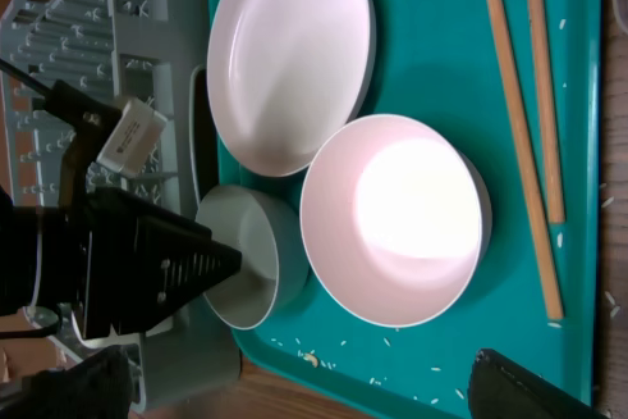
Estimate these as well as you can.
### In the eye-in-hand camera, how far vertically is the teal tray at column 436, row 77 from the gripper's approach line?
4.4 centimeters up relative to the gripper axis.

### What up/down adjustment of the end effector, in its own frame, centers it on the thin wooden chopstick at column 527, row 169?
Move 0.4 centimeters up.

### How far left or right should I steer the arm to line up with the teal tray?
Roughly 8.3 centimeters right for the teal tray.

### What side-to-side motion aligns the claw with the thin wooden chopstick at column 527, row 169?
11.9 centimeters right to line up with the thin wooden chopstick at column 527, row 169.

### What depth would a depth sensor at the camera report for the teal tray?
About 25.1 centimeters.

